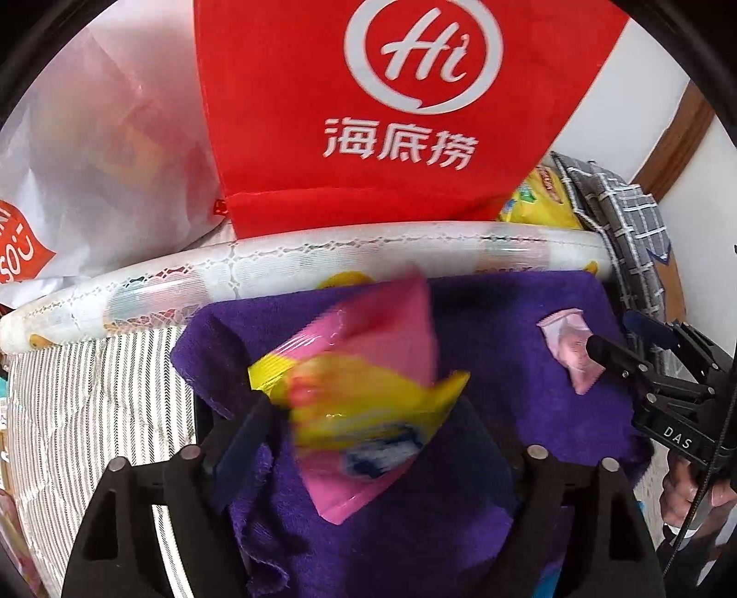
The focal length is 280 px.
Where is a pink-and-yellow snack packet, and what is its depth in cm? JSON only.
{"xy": [369, 391], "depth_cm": 11.0}
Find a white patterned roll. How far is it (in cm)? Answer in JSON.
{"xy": [286, 267], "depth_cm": 14.4}
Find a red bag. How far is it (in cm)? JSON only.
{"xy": [369, 115], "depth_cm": 12.6}
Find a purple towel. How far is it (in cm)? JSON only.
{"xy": [498, 377], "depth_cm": 17.9}
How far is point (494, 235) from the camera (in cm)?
17.6
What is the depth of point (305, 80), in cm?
10.0
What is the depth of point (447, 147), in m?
0.15
